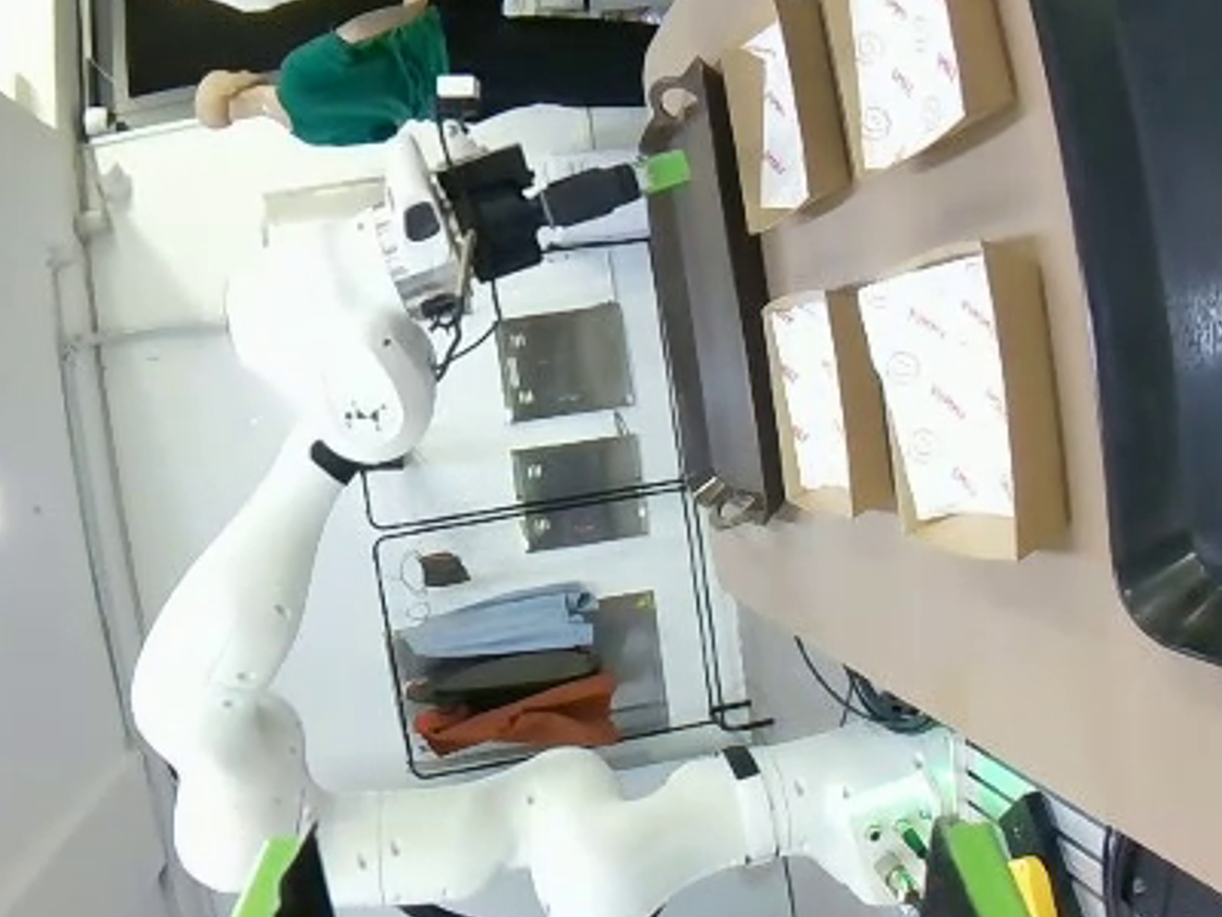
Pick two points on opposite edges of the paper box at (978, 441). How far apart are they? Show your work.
Real size: about 14.5 cm
Opposite edges: (943, 254), (1000, 558)
Apparent size = sqrt((1000 - 943)^2 + (558 - 254)^2) = 309 px
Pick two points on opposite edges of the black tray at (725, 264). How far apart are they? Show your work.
Real size: about 40.6 cm
Opposite edges: (679, 77), (746, 518)
Apparent size = sqrt((746 - 679)^2 + (518 - 77)^2) = 446 px
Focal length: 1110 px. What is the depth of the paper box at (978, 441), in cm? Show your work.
Depth = focal length * real size / apparent size = 1110 * 14.5 / 309 = 52.1 cm
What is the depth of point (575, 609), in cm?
440.8
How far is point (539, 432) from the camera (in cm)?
434.2
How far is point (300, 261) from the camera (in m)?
0.741
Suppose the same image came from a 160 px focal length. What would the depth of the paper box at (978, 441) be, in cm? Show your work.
Depth = focal length * real size / apparent size = 160 * 14.5 / 309 = 7.5 cm
